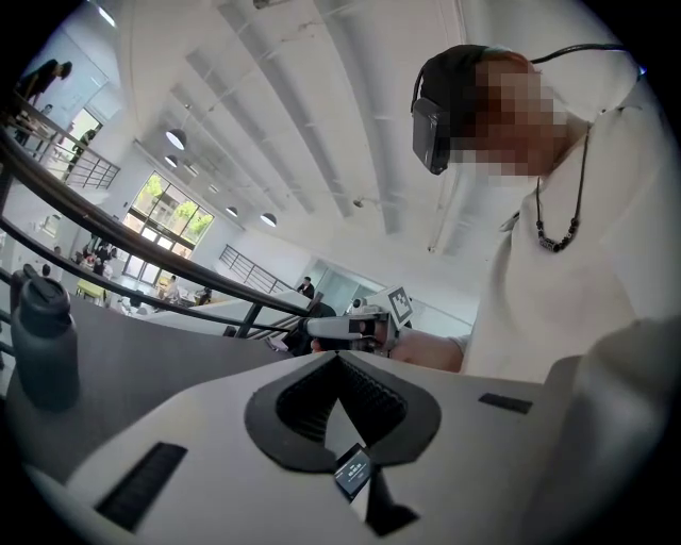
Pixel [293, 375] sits 7 centimetres from the camera.
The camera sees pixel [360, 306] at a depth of 31 centimetres.
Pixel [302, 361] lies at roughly 9 centimetres from the camera.
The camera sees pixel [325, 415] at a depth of 8 centimetres.
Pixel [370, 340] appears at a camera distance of 26 centimetres.
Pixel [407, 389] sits 6 centimetres from the camera.
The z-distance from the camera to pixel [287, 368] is 8 centimetres.
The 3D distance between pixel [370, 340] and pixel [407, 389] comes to 22 centimetres.
